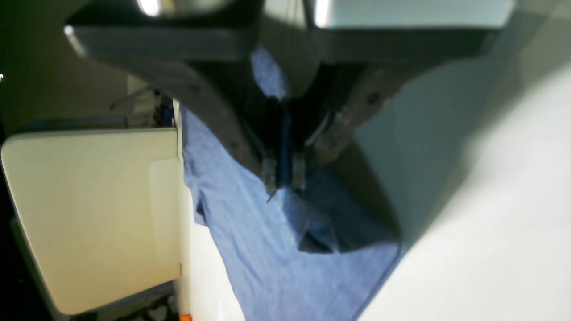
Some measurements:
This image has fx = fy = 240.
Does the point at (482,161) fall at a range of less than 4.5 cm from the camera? No
